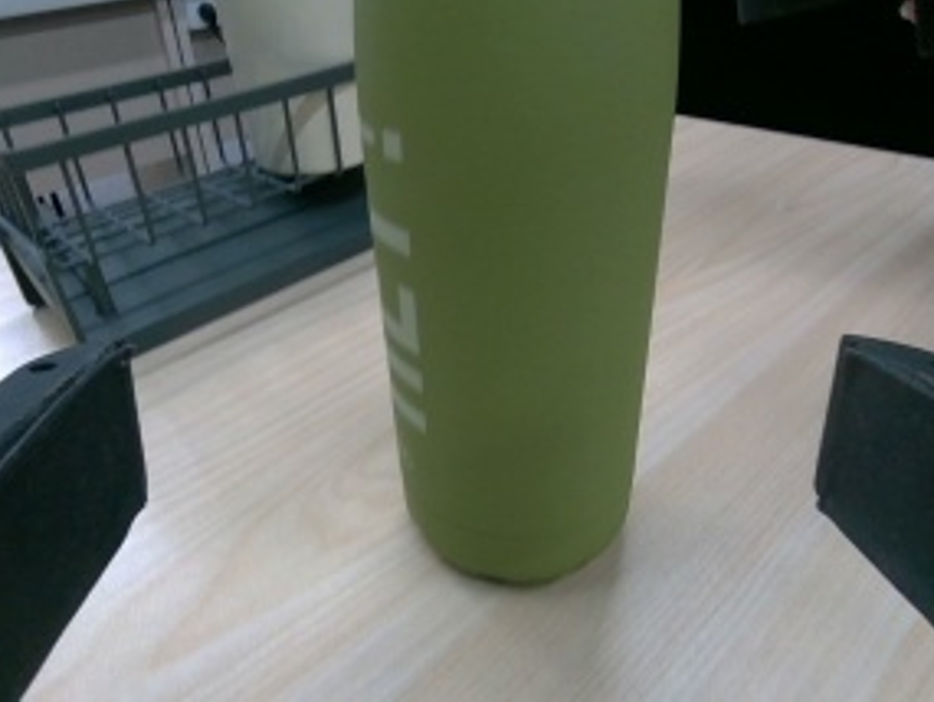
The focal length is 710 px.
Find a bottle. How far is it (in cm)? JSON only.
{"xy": [516, 8], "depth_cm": 12.3}
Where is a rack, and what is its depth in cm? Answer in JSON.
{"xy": [158, 244], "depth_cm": 36.9}
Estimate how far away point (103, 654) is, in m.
0.195
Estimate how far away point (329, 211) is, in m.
0.408
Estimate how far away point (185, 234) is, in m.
0.377
